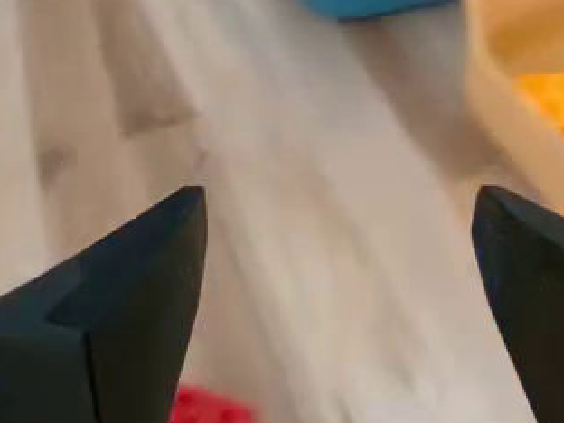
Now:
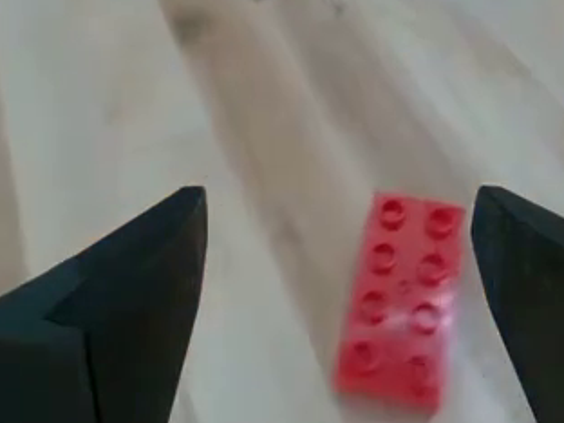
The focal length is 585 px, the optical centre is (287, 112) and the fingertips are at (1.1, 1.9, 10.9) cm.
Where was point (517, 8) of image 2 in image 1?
[375, 172]
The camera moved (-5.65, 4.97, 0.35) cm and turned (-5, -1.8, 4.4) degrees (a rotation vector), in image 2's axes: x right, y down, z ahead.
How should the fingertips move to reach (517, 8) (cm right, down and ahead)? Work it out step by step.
Same point in image 1: (375, 172)
Lens distortion: small
Without the rotation = (375, 172) rotated by (5, 1.8, -4.4) degrees = (396, 113)
Disparity in x = 396 − 517 = -121 px
Pixels from centre = 396 − 287 = 109 px
Depth = (focal length × move right − pixels from centre × move ahead) / disparity = (585 × (-5.65) − 109 × 0.35) / (-121) = (-3305.25 − 38.15) / (-121) = -3343.4 / (-121) = 27.6 cm
Right of the camera = (x − centre x) × depth / focal length = (517 − 287) × 27.6 / 585 = 10.9 cm
Down from the camera = (y − centre y) × depth / focal length = (8 − 112) × 27.6 / 585 = -4.9 cm
Offset = (right, down, depth) − fingertips = (10.9, -4.9, 27.6) − (1.1, 1.9, 10.9) = (9.8, -6.8, 16.7) cm
Between the fingers? no
